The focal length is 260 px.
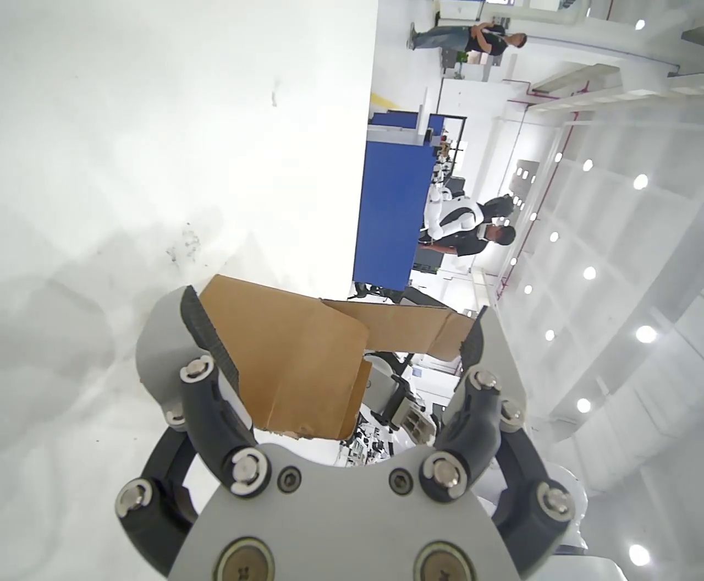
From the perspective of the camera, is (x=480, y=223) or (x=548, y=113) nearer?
(x=480, y=223)

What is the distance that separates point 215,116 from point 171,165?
0.044 meters

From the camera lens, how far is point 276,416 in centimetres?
14.9

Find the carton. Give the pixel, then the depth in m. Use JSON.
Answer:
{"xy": [286, 351], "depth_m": 0.160}

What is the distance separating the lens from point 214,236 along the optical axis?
0.173m

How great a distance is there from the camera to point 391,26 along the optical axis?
2.652 metres

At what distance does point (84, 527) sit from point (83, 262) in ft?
0.454

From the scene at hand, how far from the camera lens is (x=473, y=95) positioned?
5520 millimetres

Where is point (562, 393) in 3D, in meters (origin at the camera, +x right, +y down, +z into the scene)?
(4.391, 1.917, 5.015)

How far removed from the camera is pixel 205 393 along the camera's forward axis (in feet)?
0.229

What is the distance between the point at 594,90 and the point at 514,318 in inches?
195.25

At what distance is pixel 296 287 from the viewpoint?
0.321 metres

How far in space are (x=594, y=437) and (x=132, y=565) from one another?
6.567 m

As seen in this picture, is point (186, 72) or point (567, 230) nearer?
point (186, 72)

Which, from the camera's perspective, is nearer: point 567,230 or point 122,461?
point 122,461

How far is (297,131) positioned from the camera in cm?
23.8

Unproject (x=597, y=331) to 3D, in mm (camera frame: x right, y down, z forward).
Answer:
(4527, 604, 4422)

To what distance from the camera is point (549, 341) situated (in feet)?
17.995
